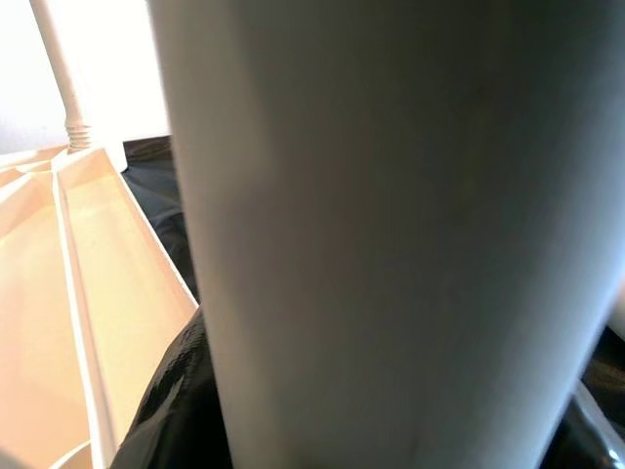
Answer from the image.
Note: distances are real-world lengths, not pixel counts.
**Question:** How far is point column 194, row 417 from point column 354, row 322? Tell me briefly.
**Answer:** ~0.030 m

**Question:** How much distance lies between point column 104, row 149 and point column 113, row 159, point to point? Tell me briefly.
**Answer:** Estimated: 0.016 m.

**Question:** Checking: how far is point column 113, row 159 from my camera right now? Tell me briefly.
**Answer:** About 0.451 m.

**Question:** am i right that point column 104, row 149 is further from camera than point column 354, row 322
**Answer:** yep

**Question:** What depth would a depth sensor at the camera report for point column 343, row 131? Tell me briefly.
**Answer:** 0.046 m from the camera.

